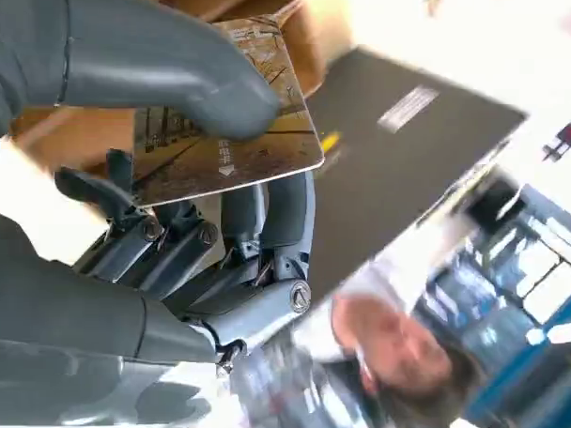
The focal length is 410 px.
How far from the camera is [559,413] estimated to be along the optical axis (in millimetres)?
3570

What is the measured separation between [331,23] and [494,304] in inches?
202.66

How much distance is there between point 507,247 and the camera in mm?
5007

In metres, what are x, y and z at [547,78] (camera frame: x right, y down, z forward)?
(0.372, -0.193, 0.584)

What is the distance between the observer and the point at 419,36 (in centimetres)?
66.7

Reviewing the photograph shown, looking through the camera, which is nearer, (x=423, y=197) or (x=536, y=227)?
(x=423, y=197)

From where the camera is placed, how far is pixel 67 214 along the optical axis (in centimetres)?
42.7

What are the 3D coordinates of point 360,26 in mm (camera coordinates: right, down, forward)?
(98, -247, 536)

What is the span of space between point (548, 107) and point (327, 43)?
0.360 m

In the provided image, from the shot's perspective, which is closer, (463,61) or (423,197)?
(423,197)

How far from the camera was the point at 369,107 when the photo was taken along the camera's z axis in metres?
0.484

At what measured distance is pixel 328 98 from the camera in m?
0.515

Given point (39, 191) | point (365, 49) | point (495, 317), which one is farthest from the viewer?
point (495, 317)

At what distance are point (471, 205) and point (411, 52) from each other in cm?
262.4

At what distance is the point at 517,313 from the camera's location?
15.629ft

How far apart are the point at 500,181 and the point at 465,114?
2920 mm

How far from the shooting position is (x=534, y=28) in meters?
0.550
